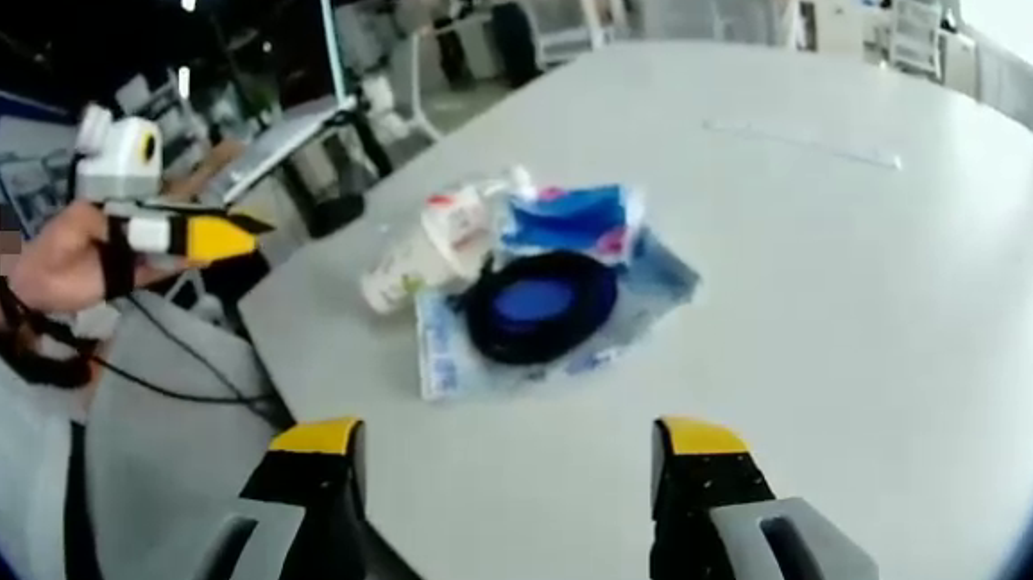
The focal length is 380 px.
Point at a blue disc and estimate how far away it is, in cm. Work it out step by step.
Location: (536, 299)
Edge pixels: (494, 304), (573, 298)
Apparent size = √((573 − 494)² + (304 − 298)²) = 79 px
Actual size ≈ 6.1 cm
Depth = focal length × actual size / apparent size = 380 × 6.1 / 79 = 29.3 cm
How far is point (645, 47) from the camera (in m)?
0.870
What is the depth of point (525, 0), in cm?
224.3
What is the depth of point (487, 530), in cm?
17.6
